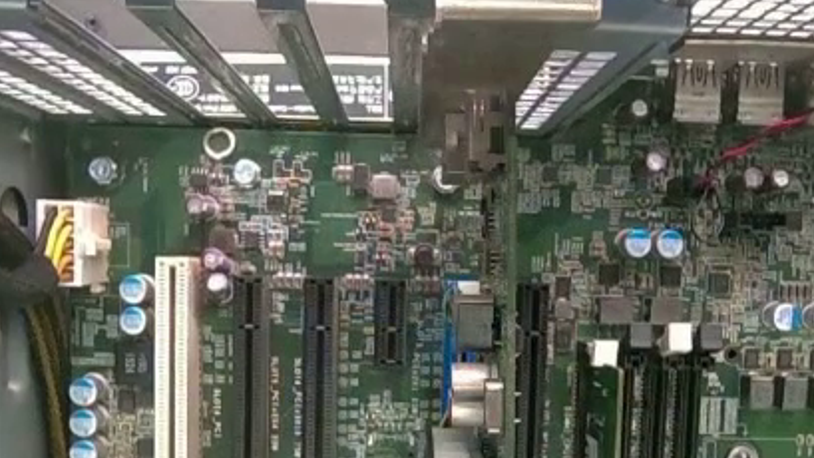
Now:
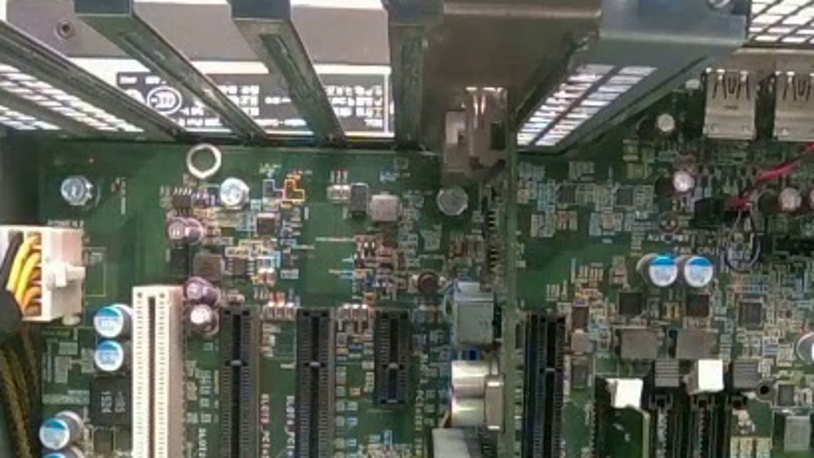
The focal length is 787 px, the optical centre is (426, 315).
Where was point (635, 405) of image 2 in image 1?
[612, 363]
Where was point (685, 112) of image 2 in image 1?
[659, 99]
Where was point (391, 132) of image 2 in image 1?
[390, 117]
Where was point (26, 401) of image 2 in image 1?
[57, 361]
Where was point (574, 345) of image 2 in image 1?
[557, 312]
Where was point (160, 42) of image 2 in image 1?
[193, 32]
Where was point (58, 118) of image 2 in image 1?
[92, 102]
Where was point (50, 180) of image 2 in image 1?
[79, 160]
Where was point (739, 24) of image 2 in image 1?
[681, 15]
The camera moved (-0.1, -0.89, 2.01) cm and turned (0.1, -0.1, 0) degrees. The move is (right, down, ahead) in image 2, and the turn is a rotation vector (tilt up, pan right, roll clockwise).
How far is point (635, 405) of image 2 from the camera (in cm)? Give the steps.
In image 1: (612, 363)
Lens distortion: small
Corrected for the turn = (612, 363) rotated by (-0.1, 0.1, 0) degrees = (613, 364)
Disparity in y = 364 - 405 = -41 px
Pixels from centre = 364 - 315 = 49 px
Depth = (focal length * move down - pixels from centre * move ahead) / disparity = (787 * (-0.89) - 49 * 2.01) / (-41) = (-700.43 - 98.49) / (-41) = -798.92 / (-41) = 19.5 cm
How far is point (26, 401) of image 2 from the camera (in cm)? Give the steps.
In image 1: (57, 361)
Lens distortion: small
Corrected for the turn = (57, 361) rotated by (-0.1, 0.1, 0) degrees = (59, 362)
Disparity in y = 362 - 401 = -39 px
Pixels from centre = 362 - 315 = 47 px
Depth = (focal length * move down - pixels from centre * move ahead) / disparity = (787 * (-0.89) - 47 * 2.01) / (-39) = (-700.43 - 94.47) / (-39) = -794.9 / (-39) = 20.4 cm
